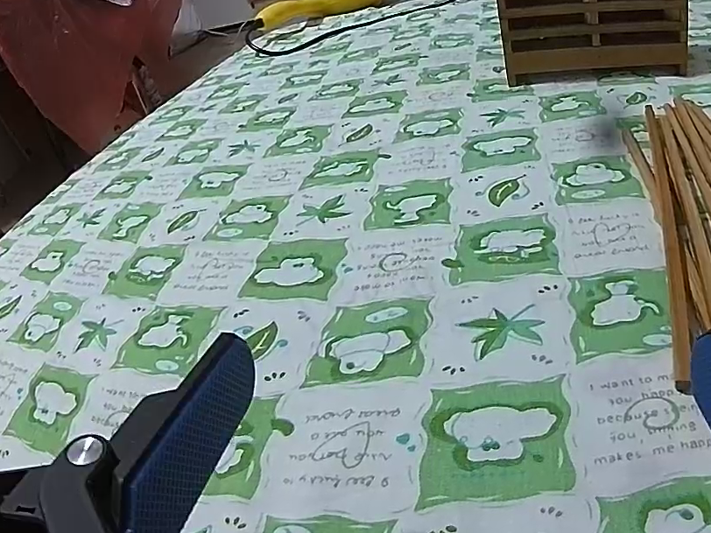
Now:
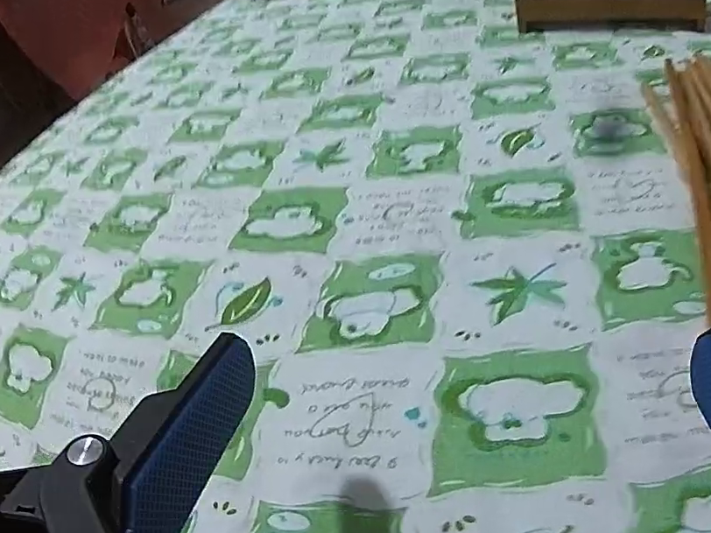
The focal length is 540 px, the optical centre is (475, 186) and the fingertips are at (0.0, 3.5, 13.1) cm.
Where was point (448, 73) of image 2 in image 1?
[441, 127]
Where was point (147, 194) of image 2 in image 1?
[161, 246]
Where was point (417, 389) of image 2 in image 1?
[407, 418]
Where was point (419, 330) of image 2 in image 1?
[410, 366]
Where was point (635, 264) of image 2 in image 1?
[608, 302]
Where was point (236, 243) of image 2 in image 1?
[246, 291]
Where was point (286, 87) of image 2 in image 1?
[290, 144]
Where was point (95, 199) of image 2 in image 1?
[113, 250]
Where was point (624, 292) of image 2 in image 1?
[597, 328]
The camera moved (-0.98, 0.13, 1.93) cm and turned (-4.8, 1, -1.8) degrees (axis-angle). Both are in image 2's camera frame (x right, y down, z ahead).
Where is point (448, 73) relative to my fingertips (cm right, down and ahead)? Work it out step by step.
Same point in image 1: (441, 127)
Lens distortion: small
Without the rotation = (441, 127) rotated by (4.8, -1, 1.8) degrees = (434, 79)
Parallax in x = 434 − 448 = -14 px
Pixels from centre = 434 − 475 = -41 px
Depth = (focal length × move right − pixels from centre × move ahead) / parallax = (540 × (-0.98) − (-41) × 1.93) / (-14) = (-529.2 − (-79.13)) / (-14) = -450.07 / (-14) = 32.1 cm
Right of the camera ≈ -1.6 cm
Down from the camera ≈ -6.9 cm
Offset = (right, down, depth) − fingertips = (-1.6, -6.9, 32.1) − (0.0, 3.5, 13.1) = (-1.6, -10.4, 19.0) cm
Between the fingers? no
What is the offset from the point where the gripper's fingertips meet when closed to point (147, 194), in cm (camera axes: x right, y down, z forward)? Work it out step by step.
Same point in image 1: (161, 246)
Lens distortion: too large to triangulate
Depth ≈ 24.3 cm
Right of the camera ≈ -17.0 cm
Down from the camera ≈ 0.4 cm
Offset = (right, down, depth) − fingertips = (-17.0, 0.4, 24.3) − (0.0, 3.5, 13.1) = (-17.0, -3.1, 11.2) cm
Between the fingers? no
